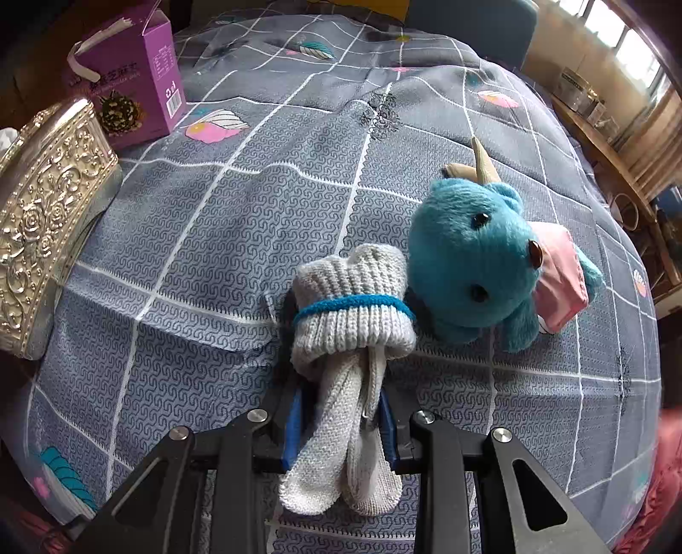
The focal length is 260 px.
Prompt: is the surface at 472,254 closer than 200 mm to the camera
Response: yes

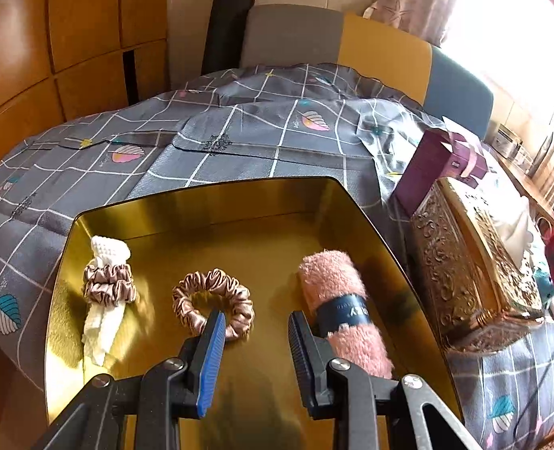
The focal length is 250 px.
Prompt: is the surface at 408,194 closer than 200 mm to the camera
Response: no

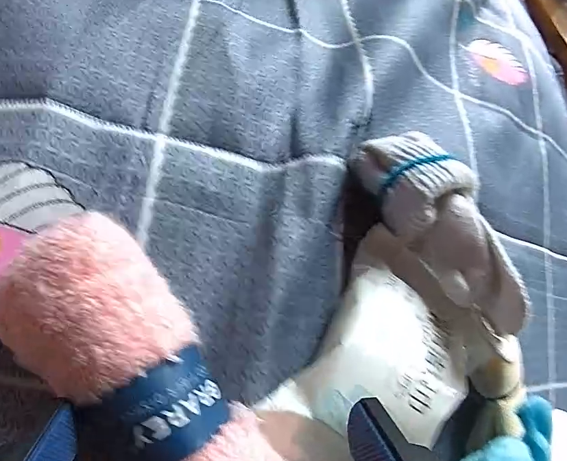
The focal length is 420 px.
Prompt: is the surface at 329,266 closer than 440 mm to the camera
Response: yes

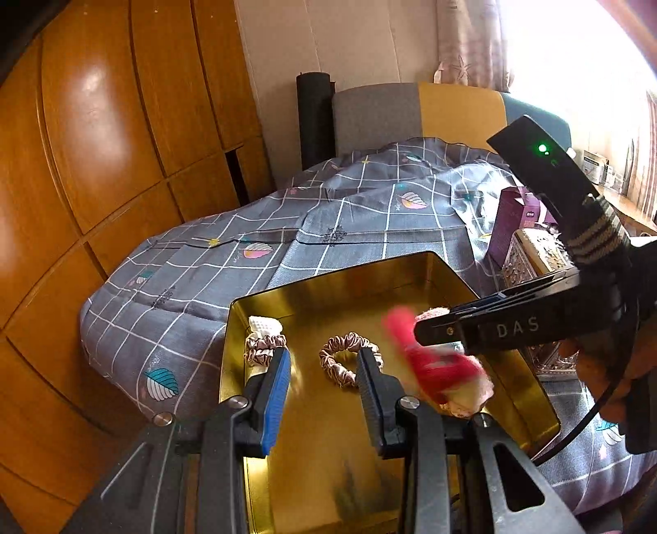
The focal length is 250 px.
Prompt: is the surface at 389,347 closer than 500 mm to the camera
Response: yes

